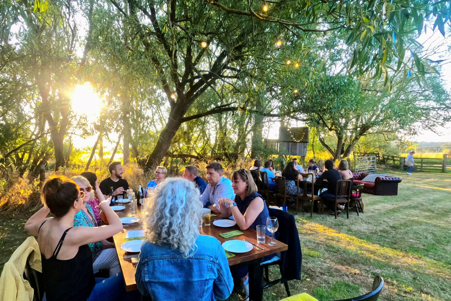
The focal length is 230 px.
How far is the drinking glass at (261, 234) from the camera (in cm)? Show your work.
Edge pixels: (261, 224), (261, 243)
Actual span ≈ 16.5 cm
Span in pixels = 243 − 224 = 19 px
Distance from the camera = focal length × actual span / span in pixels = 230 × 16.5 / 19 = 199.7 cm
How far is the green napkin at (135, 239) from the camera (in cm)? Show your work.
Edge pixels: (124, 240), (145, 237)
Actual span ≈ 19.9 cm
Span in pixels = √((145 − 124)² + (240 − 237)²) = 21 px
Distance from the camera = focal length × actual span / span in pixels = 230 × 19.9 / 21 = 218.0 cm
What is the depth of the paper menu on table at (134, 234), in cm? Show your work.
Edge pixels: (126, 234), (143, 233)
Actual span ≈ 17.0 cm
Span in pixels = √((143 − 126)² + (234 − 233)²) = 17 px
Distance from the camera = focal length × actual span / span in pixels = 230 × 17.0 / 17 = 230.0 cm
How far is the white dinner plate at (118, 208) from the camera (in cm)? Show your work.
Edge pixels: (111, 208), (125, 207)
Actual span ≈ 19.7 cm
Span in pixels = √((125 − 111)² + (208 − 207)²) = 14 px
Distance from the camera = focal length × actual span / span in pixels = 230 × 19.7 / 14 = 323.6 cm
